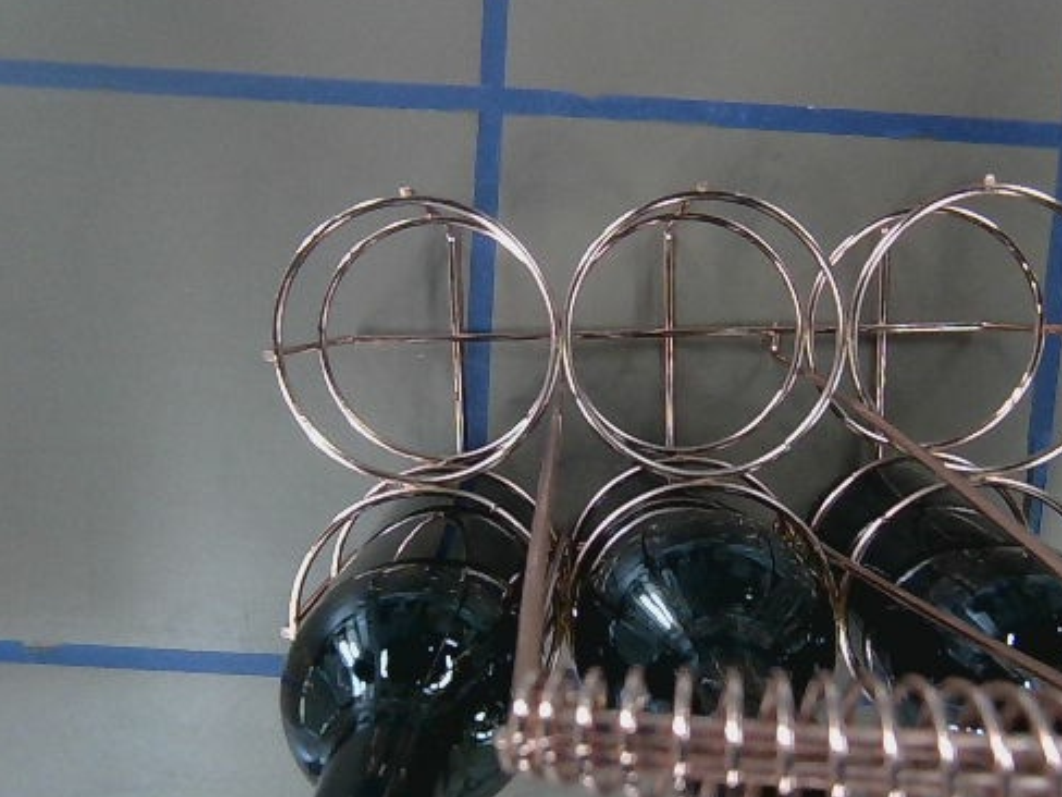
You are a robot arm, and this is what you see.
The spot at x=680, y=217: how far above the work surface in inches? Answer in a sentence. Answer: Relative to the work surface, the height of the spot at x=680, y=217 is 0.0 in.
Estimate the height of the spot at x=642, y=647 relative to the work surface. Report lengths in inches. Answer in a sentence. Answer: Relative to the work surface, the height of the spot at x=642, y=647 is 6.7 in.
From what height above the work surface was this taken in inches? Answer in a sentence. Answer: The camera is 16.4 in above the work surface.
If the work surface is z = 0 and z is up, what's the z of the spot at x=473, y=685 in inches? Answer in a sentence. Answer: The spot at x=473, y=685 is 7.0 in above the work surface.
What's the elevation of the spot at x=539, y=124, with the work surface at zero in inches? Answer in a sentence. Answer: The spot at x=539, y=124 is 0.0 in above the work surface.
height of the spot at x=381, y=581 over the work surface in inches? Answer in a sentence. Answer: Measured up from the work surface, the spot at x=381, y=581 is at 6.2 in.
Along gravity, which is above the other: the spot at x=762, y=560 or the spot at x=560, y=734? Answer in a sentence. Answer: Of the spot at x=762, y=560 and the spot at x=560, y=734, the spot at x=560, y=734 is higher.
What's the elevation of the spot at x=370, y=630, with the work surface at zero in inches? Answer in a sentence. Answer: The spot at x=370, y=630 is 6.6 in above the work surface.
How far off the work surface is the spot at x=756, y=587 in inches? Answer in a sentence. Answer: Relative to the work surface, the height of the spot at x=756, y=587 is 6.6 in.
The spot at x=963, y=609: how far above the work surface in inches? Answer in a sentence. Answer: Relative to the work surface, the height of the spot at x=963, y=609 is 6.2 in.
